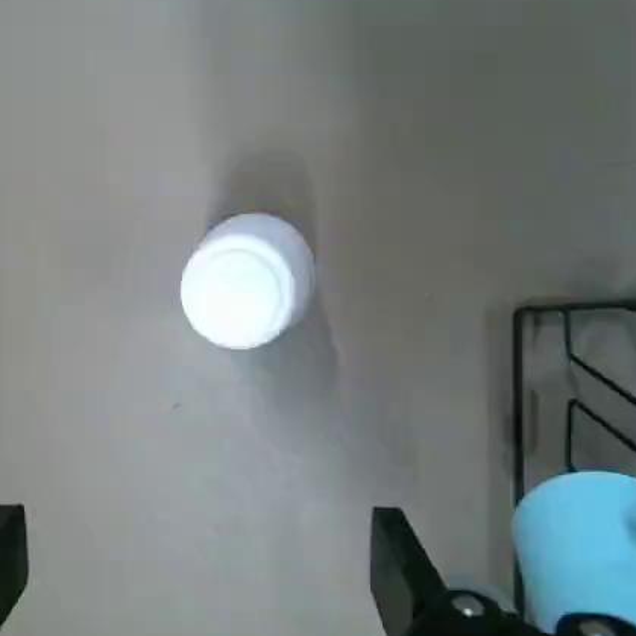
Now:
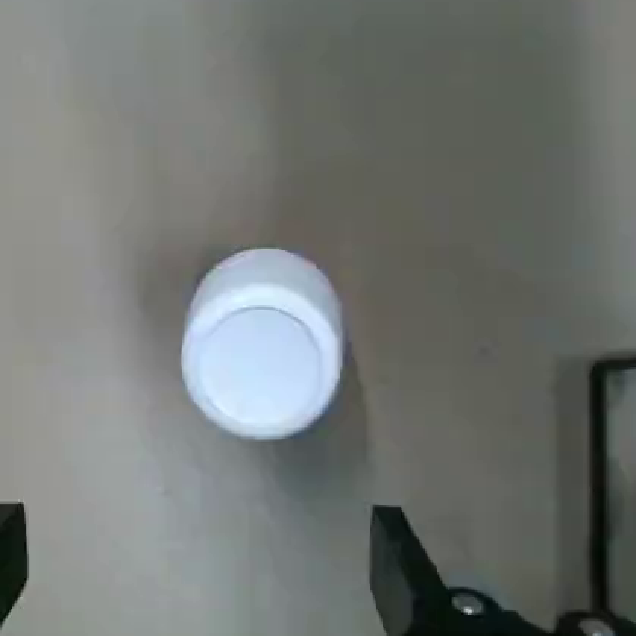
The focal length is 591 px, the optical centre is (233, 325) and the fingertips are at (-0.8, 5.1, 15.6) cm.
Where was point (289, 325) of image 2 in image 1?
[256, 263]
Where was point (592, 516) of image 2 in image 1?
[513, 438]
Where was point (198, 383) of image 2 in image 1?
[188, 309]
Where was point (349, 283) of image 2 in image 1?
[325, 243]
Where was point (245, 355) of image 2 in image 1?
[223, 287]
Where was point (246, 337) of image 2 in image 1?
[223, 272]
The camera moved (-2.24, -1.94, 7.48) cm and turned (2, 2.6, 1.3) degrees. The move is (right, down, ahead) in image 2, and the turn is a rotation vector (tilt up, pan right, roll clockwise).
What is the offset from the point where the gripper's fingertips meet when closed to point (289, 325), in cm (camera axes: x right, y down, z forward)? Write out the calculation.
Same point in image 1: (256, 263)
Lens distortion: small
Corrected for the turn = (256, 263) rotated by (-2, -2.6, -1.3) degrees = (228, 284)
Shift in x = 228 - 289 = -61 px
Pixels from centre = 228 - 233 = -5 px
Depth = (focal length · move right - pixels from centre · move ahead) / shift = (591 · (-2.24) - (-5) · 7.48) / (-61) = (-1323.84 - (-37.4)) / (-61) = -1286.44 / (-61) = 21.1 cm
Right of the camera = (x - centre x) · depth / focal length = (289 - 233) · 21.1 / 591 = 2.0 cm
Down from the camera = (y - centre y) · depth / focal length = (325 - 325) · 21.1 / 591 = 0.0 cm
From the fingertips = (right, down, depth) - fingertips = (2.0, 0.0, 21.1) - (-0.8, 5.1, 15.6) = (2.8, -5.1, 5.5) cm
Would closing now pinch that exact spot? no
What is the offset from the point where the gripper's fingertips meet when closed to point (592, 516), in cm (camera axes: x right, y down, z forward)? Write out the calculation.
Same point in image 1: (513, 438)
Lens distortion: small
Corrected for the turn = (513, 438) rotated by (-2, -2.6, -1.3) degrees = (485, 451)
Shift in x = 485 - 592 = -107 px
Pixels from centre = 485 - 233 = 252 px
Depth = (focal length · move right - pixels from centre · move ahead) / shift = (591 · (-2.24) - 252 · 7.48) / (-107) = (-1323.84 - 1884.96) / (-107) = -3208.8 / (-107) = 30.0 cm
Right of the camera ≈ 18.5 cm
Down from the camera ≈ 9.8 cm
From the fingertips = (right, down, depth) - fingertips = (18.5, 9.8, 30.0) - (-0.8, 5.1, 15.6) = (19.3, 4.7, 14.4) cm
Would closing now pinch that exact spot? no
